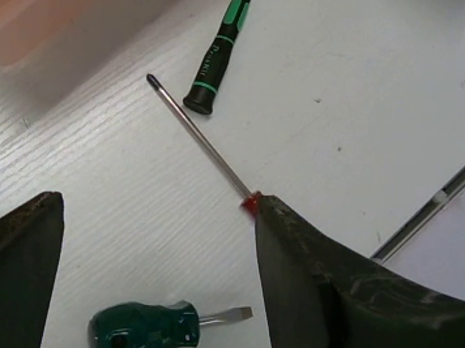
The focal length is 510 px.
Input: Would the fingertips overshoot the level of the thin metal shaft located at column 154, row 84 were the gripper moved 120 millimeters forward along its axis? (yes/no)
Output: No
Input: Compared to the stubby green-handled screwdriver located at column 128, row 333, which way vertically is the thin metal shaft located at column 154, row 84 in the image, down or up?
Output: Up
Input: Determine whether the stubby green-handled screwdriver located at column 128, row 333 lies to the right or left of the gripper in image coordinates.
Output: Left
Input: Moving the gripper 30 millimeters ahead, are its fingertips carried past the stubby green-handled screwdriver located at column 128, row 333? (yes/no)
Output: Yes
